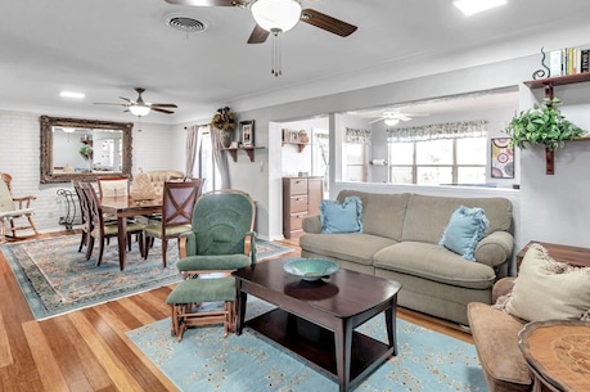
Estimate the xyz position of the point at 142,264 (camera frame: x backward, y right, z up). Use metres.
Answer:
(-4.53, -1.93, -0.84)

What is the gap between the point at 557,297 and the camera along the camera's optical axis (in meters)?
1.66

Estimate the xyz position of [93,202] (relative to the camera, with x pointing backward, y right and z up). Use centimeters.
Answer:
(-441, -251, -5)

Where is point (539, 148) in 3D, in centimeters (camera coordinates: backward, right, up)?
(-292, 219, 43)

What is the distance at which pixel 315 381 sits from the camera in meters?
2.15

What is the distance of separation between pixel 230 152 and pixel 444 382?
515 centimetres

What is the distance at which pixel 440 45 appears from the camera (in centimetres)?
316

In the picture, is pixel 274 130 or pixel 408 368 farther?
pixel 274 130

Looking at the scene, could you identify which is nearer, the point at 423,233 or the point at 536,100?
the point at 536,100

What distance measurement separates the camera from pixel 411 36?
117 inches

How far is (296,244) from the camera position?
5572 mm

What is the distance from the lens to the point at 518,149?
10.2 ft

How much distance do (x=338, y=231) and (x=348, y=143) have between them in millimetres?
4085

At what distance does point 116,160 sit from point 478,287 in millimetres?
7658

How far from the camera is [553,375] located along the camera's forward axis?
108cm

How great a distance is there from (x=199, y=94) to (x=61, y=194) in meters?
3.80

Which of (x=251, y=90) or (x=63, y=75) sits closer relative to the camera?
(x=63, y=75)

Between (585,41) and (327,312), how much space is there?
296 centimetres

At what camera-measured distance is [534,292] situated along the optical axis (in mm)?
1779

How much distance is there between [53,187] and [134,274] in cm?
438

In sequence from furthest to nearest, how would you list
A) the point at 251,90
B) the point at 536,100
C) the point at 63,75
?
1. the point at 251,90
2. the point at 63,75
3. the point at 536,100

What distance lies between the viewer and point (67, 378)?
223 cm

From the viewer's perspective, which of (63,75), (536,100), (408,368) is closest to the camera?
(408,368)
